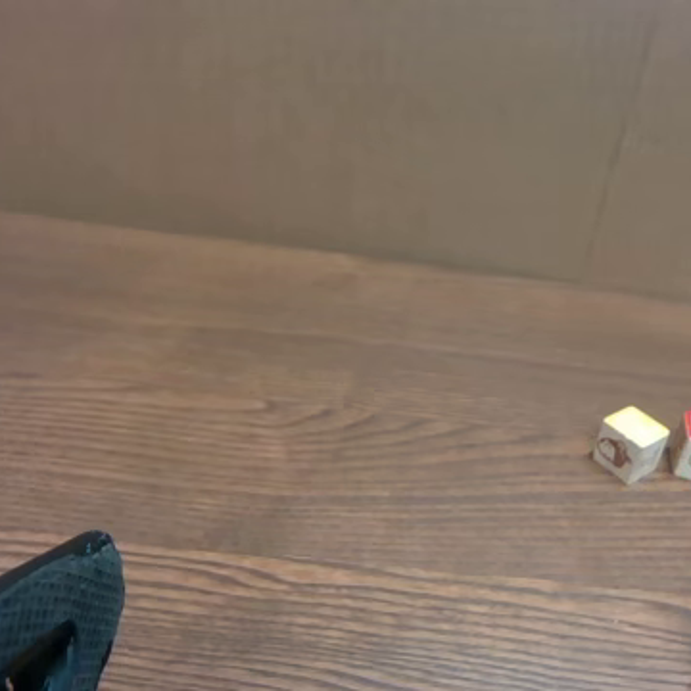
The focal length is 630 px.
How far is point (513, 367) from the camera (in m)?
0.473
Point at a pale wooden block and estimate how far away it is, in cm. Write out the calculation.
Pixel: (634, 434)
Opposite edges: (602, 426), (658, 463)
Apparent size = √((658 - 602)² + (463 - 426)²) = 67 px
Real size ≈ 4.1 cm
Distance = focal length × real size / apparent size = 630 × 4.1 / 67 = 38.6 cm
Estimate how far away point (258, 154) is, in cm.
58.5
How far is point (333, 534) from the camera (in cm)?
31.1
